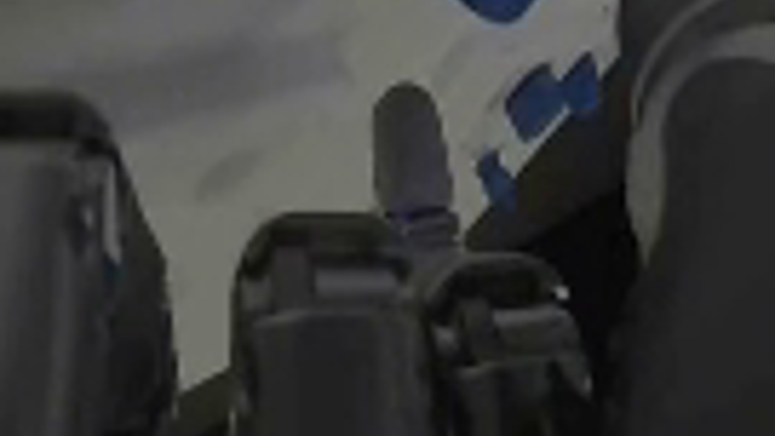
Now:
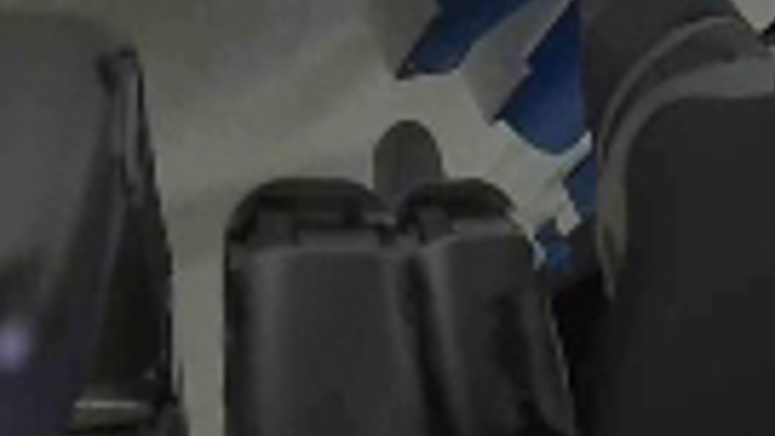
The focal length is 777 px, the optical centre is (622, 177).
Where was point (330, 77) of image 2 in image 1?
out of view
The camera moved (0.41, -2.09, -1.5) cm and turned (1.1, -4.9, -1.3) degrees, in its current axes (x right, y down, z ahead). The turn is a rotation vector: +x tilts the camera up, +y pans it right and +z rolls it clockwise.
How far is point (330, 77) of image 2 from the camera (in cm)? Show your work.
Match in image 1: out of view, so can't triangulate
Depth by eye: about 15.4 cm
